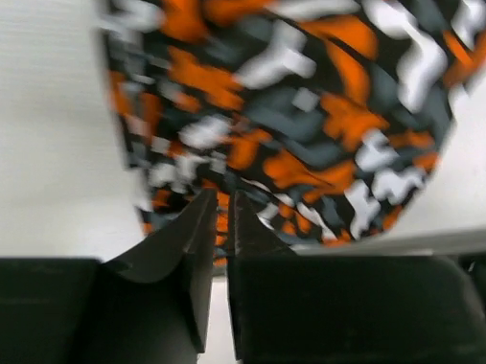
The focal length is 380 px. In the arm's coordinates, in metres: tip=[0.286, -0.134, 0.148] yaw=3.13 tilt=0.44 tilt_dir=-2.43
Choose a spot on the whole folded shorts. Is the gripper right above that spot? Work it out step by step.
Whole folded shorts: pixel (301, 66)
Where the gripper would land: (162, 73)
Gap right in the image ≈ 0.073 m
Gap up in the image ≈ 0.018 m
Image right, in the arm's axes = (cos(yaw), sin(yaw)) = (cos(3.13), sin(3.13)) = (-1.000, 0.012)
Image up, in the arm's axes = (-sin(yaw), cos(yaw)) = (-0.012, -1.000)
Move = gap right · image right + gap up · image up = 0.073 · (-1.000, 0.012) + 0.018 · (-0.012, -1.000) = (-0.073, -0.017) m
Goal = tip + move = (0.286, -0.134) + (-0.073, -0.017) = (0.213, -0.151) m
Distance to move = √((-0.073)² + (-0.017)²) = 0.075 m
Lined up (within 0.02 m)? 0.075 ≥ 0.02, so no
